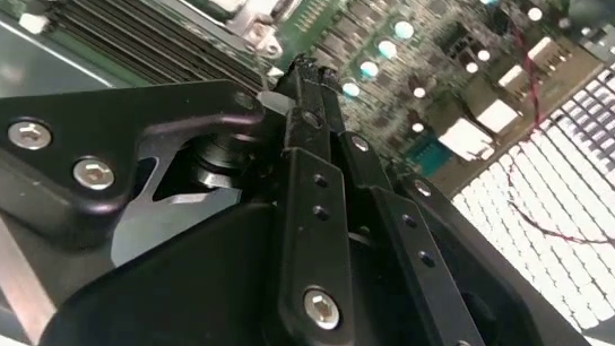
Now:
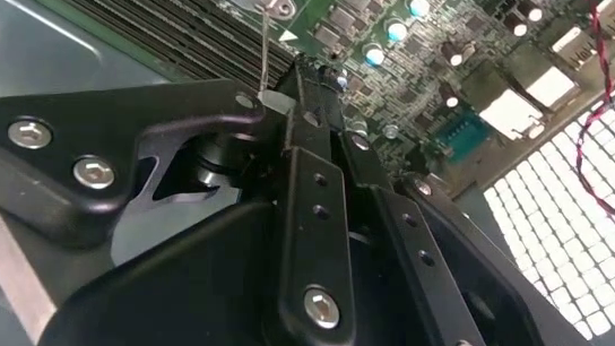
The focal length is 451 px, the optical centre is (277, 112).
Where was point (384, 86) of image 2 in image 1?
[360, 113]
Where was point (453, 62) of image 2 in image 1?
[417, 94]
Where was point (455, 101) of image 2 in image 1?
[420, 126]
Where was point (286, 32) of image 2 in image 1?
[273, 68]
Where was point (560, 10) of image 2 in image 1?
[505, 49]
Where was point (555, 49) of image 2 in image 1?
[502, 83]
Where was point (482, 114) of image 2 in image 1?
[441, 139]
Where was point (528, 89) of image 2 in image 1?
[479, 118]
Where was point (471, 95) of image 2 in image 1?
[434, 121]
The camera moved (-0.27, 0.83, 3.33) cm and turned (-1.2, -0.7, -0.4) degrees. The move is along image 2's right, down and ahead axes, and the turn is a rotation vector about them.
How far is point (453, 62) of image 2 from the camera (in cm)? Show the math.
Match in image 1: (417, 94)
Lens distortion: small
With the camera's turn undone = (417, 94) rotated by (1.2, 0.7, 0.4) degrees = (423, 85)
Parallax in x = 423 - 453 = -30 px
Pixels from centre = 423 - 277 = 146 px
Depth = (focal length × move right - pixels from centre × move ahead) / parallax = (451 × (-0.27) - 146 × 3.33) / (-30) = (-121.77 - 486.18) / (-30) = -607.95 / (-30) = 20.3 cm
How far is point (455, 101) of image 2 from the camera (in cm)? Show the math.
Match in image 1: (420, 126)
Lens distortion: small
With the camera's turn undone = (420, 126) rotated by (1.2, 0.7, 0.4) degrees = (426, 118)
Parallax in x = 426 - 455 = -29 px
Pixels from centre = 426 - 277 = 149 px
Depth = (focal length × move right - pixels from centre × move ahead) / parallax = (451 × (-0.27) - 149 × 3.33) / (-29) = (-121.77 - 496.17) / (-29) = -617.94 / (-29) = 21.3 cm
